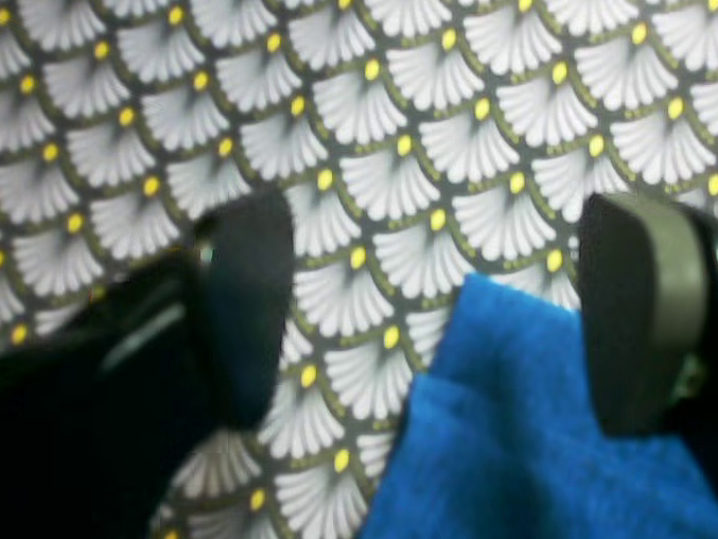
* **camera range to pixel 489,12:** 189 mm
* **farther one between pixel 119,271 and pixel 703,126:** Pixel 119,271
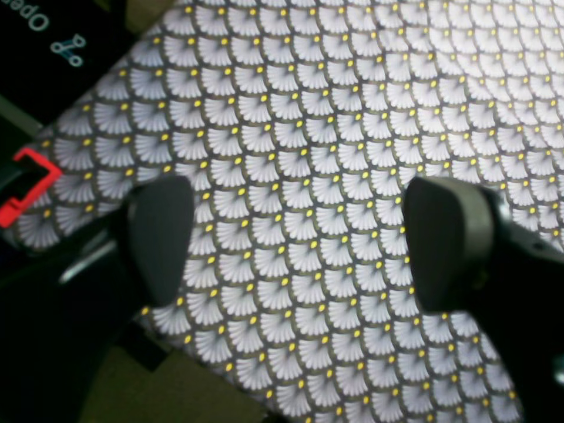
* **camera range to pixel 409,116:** 303 mm
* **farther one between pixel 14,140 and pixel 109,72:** Pixel 14,140
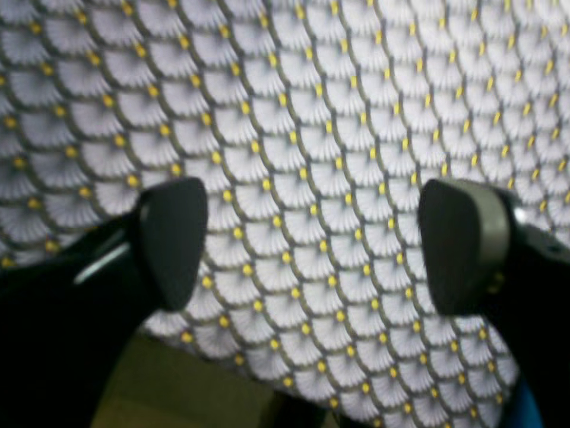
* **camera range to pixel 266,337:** 235 mm
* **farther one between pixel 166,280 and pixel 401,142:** Pixel 401,142
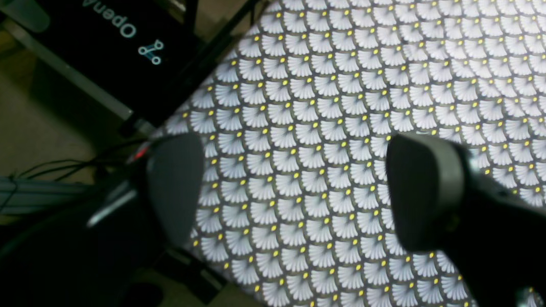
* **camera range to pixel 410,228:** 77 mm
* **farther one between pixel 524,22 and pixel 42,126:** Pixel 42,126
